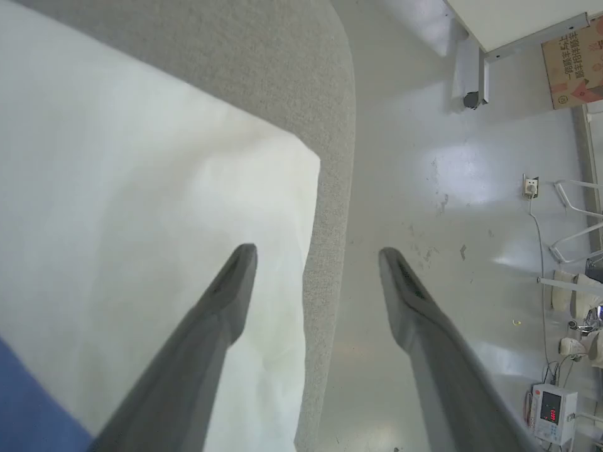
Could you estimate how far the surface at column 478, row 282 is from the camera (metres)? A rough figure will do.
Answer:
about 1.2 metres
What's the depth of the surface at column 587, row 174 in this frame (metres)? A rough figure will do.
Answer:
about 2.3 metres
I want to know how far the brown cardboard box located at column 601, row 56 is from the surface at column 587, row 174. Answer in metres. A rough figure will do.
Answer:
about 1.1 metres
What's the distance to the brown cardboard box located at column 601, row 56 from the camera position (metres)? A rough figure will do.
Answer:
about 1.6 metres
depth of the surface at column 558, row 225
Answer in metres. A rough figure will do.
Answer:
about 1.8 metres
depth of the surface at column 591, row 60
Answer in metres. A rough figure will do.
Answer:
about 1.6 metres
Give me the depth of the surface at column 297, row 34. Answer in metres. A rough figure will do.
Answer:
about 0.2 metres
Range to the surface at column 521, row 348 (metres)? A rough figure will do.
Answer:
about 1.5 metres
